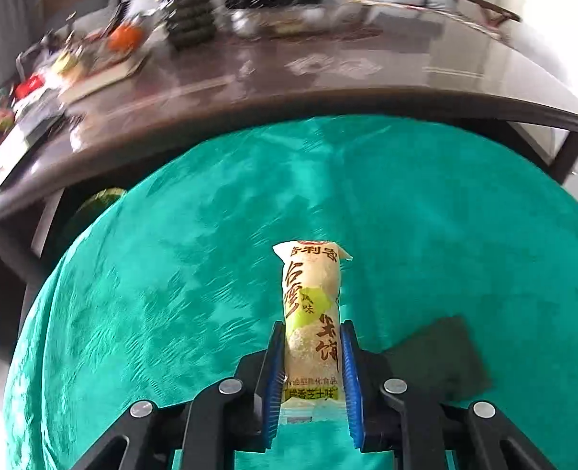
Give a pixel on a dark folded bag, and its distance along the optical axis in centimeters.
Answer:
[439,355], 14.2 centimeters

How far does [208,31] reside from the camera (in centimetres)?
43.1

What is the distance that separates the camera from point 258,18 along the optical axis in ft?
1.206

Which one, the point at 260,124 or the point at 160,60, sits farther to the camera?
the point at 160,60

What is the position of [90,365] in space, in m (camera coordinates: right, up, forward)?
(-0.134, -0.081, 0.147)

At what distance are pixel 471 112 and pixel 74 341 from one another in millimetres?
467

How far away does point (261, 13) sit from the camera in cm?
35.9

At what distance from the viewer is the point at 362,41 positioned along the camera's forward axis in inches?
15.26

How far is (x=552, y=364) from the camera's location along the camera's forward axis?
0.123 meters

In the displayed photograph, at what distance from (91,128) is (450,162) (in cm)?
39.9

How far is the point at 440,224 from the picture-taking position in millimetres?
199

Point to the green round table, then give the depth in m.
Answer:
(458, 239), 0.190 m

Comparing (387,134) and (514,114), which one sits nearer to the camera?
(387,134)

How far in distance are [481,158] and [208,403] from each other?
31.1 centimetres

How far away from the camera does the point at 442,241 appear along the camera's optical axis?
0.622 ft

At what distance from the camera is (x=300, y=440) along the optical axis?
0.121 metres

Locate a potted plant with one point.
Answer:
(185, 4)

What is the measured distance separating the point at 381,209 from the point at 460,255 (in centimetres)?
6.7

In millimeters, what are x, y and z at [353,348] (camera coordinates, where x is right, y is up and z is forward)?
(21, -38, 92)

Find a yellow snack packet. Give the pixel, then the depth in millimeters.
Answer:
(312, 310), 108 millimeters

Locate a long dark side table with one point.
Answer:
[362, 81]

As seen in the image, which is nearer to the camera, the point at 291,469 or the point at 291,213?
the point at 291,469
